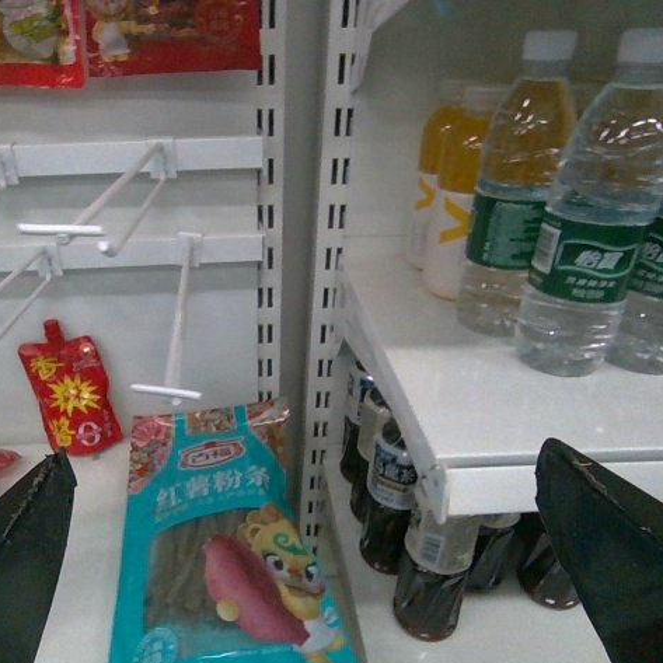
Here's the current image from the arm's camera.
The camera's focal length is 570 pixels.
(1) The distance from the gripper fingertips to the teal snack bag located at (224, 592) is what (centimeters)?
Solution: Approximately 42.0 centimetres.
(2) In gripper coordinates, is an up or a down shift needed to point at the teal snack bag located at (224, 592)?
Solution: Down.
